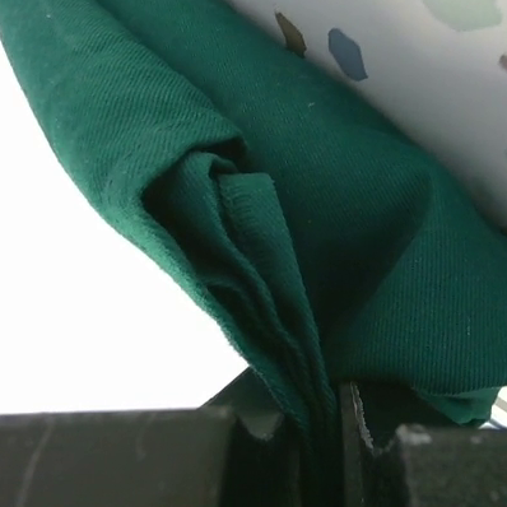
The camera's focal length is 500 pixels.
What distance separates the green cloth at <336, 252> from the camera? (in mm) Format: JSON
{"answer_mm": 114}

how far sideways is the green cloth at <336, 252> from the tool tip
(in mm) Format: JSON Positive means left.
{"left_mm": -3}

